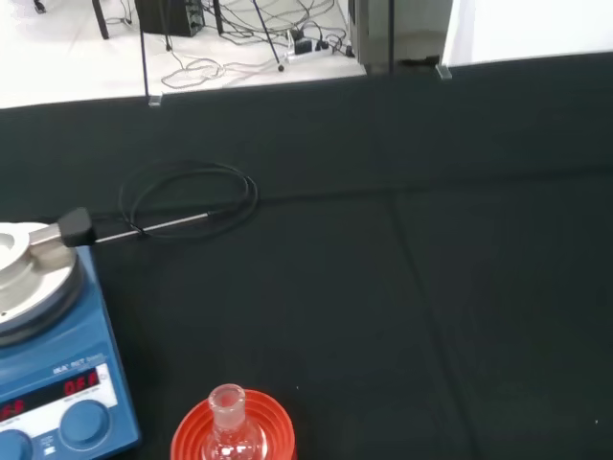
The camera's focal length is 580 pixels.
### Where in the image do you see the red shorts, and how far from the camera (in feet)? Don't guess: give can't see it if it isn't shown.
can't see it

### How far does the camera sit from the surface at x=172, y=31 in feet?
Approx. 9.2 feet.

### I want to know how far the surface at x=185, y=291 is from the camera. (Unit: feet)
Approx. 2.1 feet.

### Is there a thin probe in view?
Yes.

